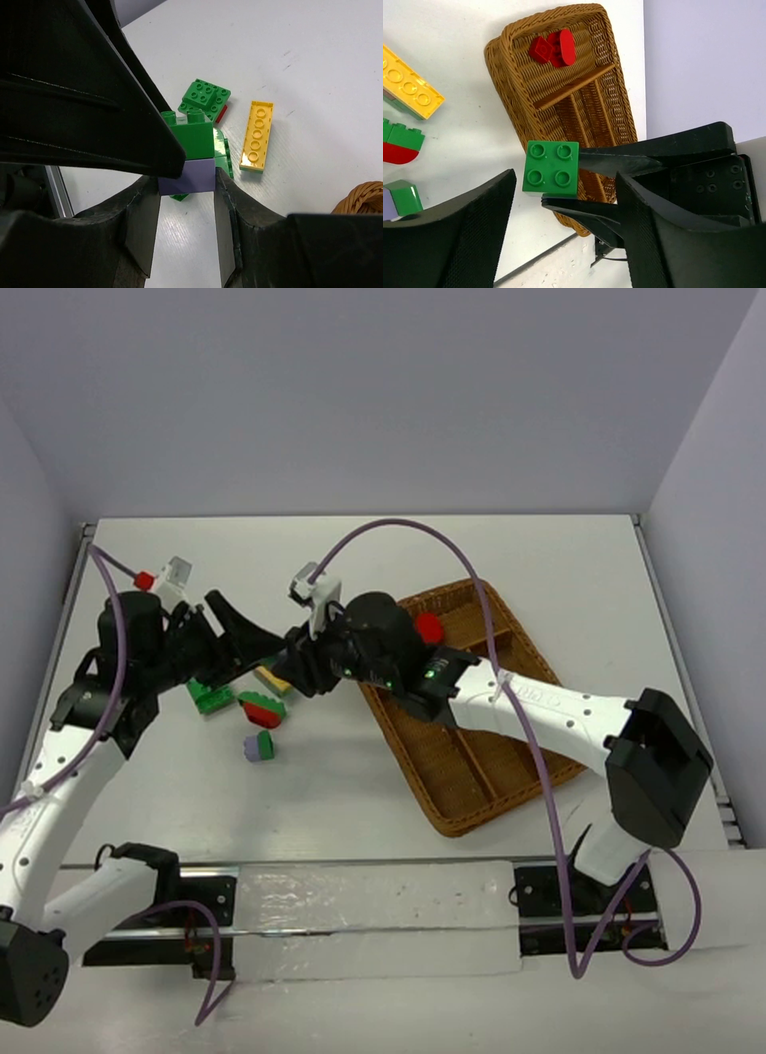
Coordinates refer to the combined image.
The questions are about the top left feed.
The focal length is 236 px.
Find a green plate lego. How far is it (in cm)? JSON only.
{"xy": [206, 96], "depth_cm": 35.3}
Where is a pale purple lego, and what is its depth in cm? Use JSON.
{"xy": [187, 175], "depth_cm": 12.8}
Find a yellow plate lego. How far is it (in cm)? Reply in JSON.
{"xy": [257, 135], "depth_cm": 31.7}
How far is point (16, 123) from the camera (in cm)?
7.6
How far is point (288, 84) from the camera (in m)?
0.383
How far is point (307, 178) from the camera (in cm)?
32.8
